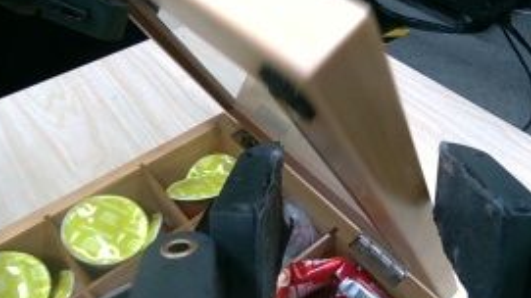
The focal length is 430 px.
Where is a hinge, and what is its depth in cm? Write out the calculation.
Position in the image: (385, 265)
Endpoints: (356, 241), (401, 280)
Apparent size = √((401 − 356)² + (280 − 241)²) = 60 px
True size ≈ 3.5 cm
Depth = focal length × true size / apparent size = 430 × 3.5 / 60 = 25.1 cm
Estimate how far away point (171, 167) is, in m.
0.34
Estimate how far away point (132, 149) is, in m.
0.43
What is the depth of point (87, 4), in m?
0.22
